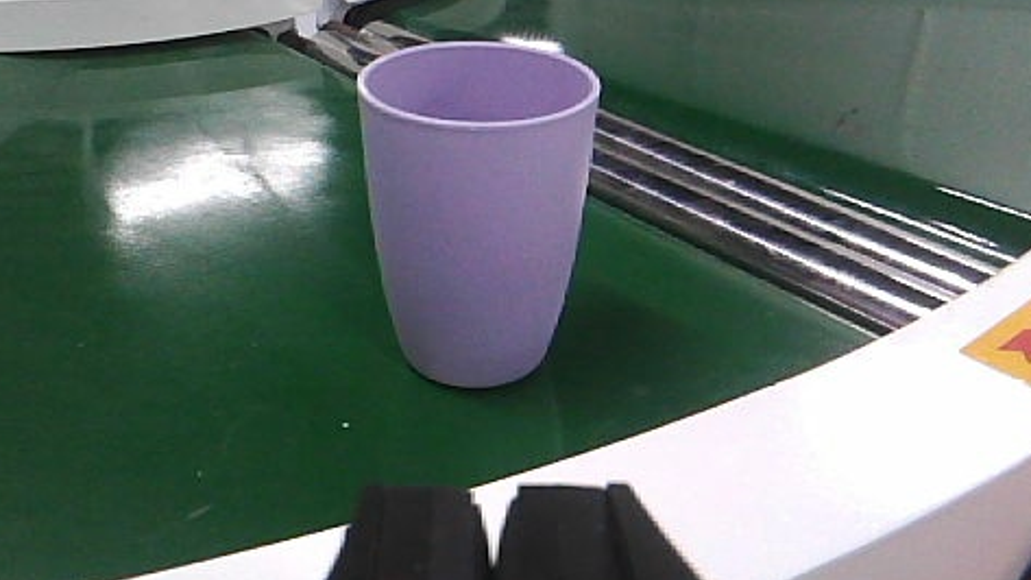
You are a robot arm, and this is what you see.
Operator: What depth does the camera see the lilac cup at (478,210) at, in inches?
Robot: 12.8 in
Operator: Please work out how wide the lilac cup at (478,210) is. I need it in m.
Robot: 0.068 m
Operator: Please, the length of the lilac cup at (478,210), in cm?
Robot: 12.0 cm
